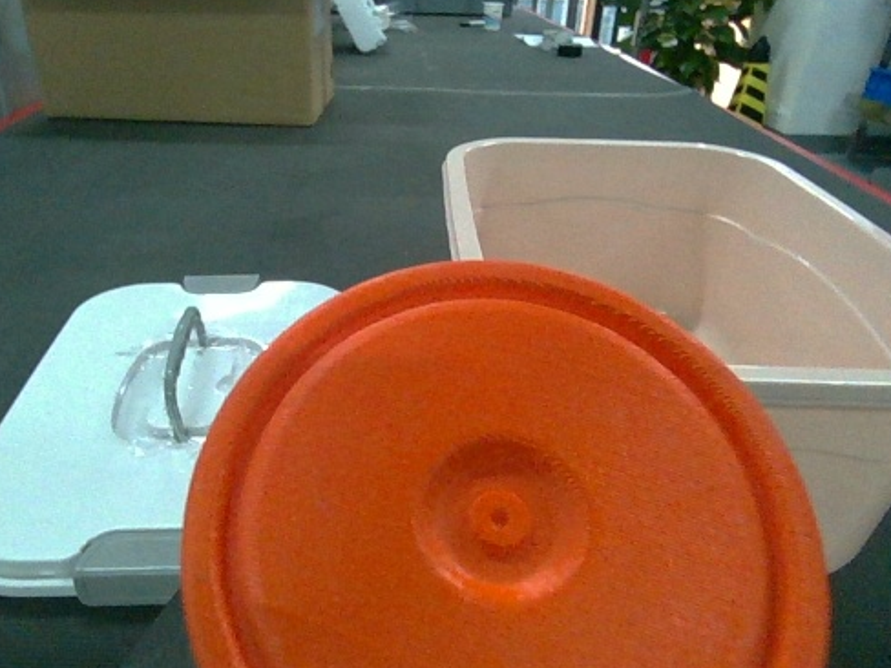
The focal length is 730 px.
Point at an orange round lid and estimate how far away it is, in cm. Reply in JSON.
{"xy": [503, 546], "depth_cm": 6.4}
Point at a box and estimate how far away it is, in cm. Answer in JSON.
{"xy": [815, 305], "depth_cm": 44.5}
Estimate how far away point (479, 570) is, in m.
0.064
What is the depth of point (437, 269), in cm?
6.7
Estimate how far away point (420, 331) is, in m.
0.064
